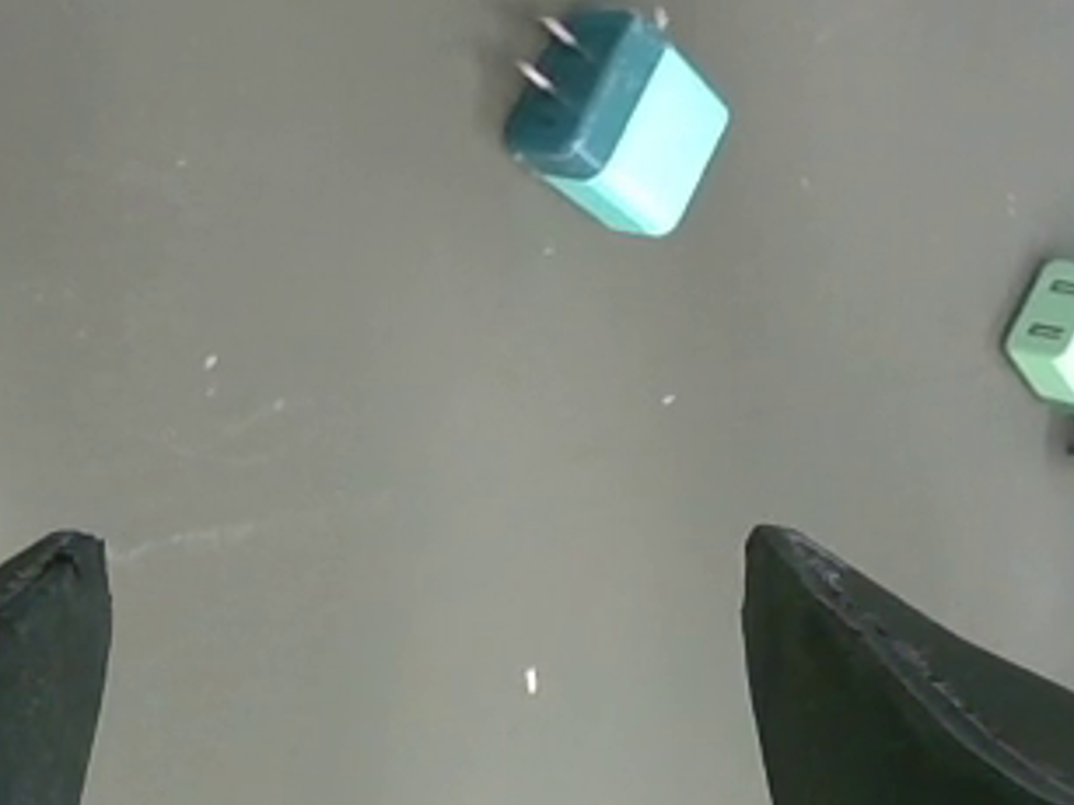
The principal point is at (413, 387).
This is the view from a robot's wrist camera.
Measured from the camera, what are the coordinates of the teal plug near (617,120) along x right, y down, z forward? Please use centimetres.
=> [4.9, -6.4, 33.0]
